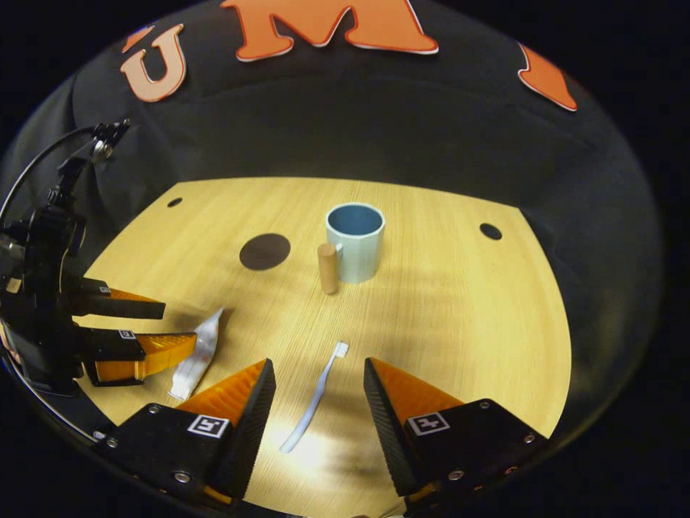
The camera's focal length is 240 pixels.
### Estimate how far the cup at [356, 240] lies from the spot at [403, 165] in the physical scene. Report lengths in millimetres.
336 millimeters

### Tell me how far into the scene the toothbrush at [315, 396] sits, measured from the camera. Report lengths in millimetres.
208 millimeters

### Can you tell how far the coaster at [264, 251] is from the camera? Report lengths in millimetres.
364 millimeters

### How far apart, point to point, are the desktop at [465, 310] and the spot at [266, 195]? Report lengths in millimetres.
487 millimeters

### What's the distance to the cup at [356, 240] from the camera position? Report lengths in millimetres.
255 millimeters

